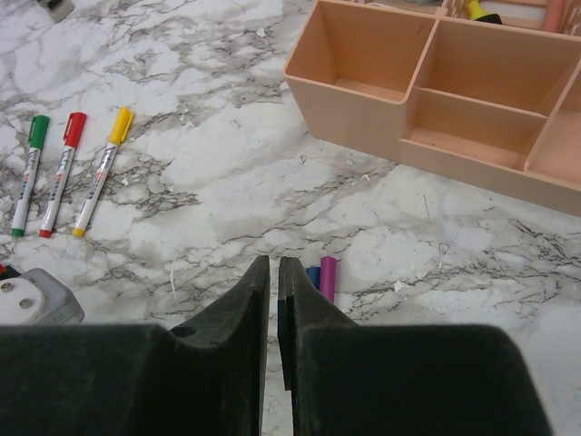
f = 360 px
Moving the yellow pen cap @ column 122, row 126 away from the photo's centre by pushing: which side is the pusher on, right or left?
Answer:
Right
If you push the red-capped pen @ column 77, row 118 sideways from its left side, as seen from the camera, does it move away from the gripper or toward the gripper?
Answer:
Toward the gripper
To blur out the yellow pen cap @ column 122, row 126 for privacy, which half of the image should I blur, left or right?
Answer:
Left
